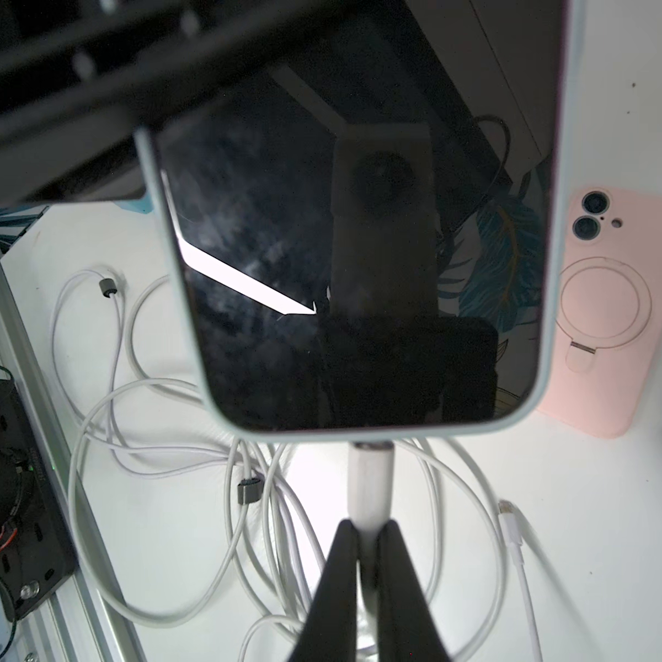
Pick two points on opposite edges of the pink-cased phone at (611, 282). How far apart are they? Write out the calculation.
Actual span ≈ 15.3 cm
Edge pixels: (567, 423), (640, 193)
Span in pixels = sqrt((640 - 567)^2 + (423 - 193)^2) = 241 px
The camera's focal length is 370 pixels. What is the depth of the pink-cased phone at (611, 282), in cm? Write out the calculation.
Distance = focal length * actual span / span in pixels = 370 * 15.3 / 241 = 23.5 cm
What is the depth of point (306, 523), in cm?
27.3
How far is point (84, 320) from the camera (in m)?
0.377
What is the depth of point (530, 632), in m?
0.224
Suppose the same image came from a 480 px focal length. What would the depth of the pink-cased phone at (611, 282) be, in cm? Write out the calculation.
Distance = focal length * actual span / span in pixels = 480 * 15.3 / 241 = 30.5 cm
